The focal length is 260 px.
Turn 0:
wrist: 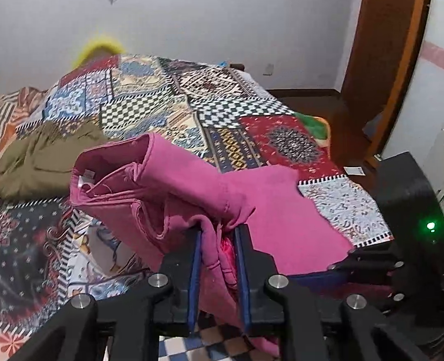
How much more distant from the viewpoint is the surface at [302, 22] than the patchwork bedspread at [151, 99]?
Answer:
3.4ft
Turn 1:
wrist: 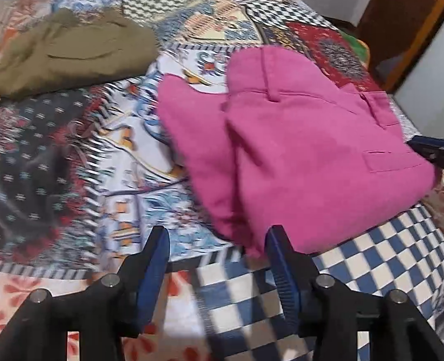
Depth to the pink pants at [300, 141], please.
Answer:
0.5ft
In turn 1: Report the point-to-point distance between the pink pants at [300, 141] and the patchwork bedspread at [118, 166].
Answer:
0.5ft
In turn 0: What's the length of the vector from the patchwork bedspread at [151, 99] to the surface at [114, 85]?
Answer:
0.4ft
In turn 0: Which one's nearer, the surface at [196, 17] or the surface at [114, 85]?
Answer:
the surface at [114, 85]
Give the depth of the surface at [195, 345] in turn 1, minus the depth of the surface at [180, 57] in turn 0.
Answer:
-4.8ft
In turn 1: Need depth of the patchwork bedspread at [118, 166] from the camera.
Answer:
0.6ft
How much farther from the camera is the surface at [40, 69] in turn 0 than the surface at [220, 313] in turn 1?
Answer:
3.5ft
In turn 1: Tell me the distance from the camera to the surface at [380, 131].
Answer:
0.6ft
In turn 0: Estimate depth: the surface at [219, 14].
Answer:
4.8ft
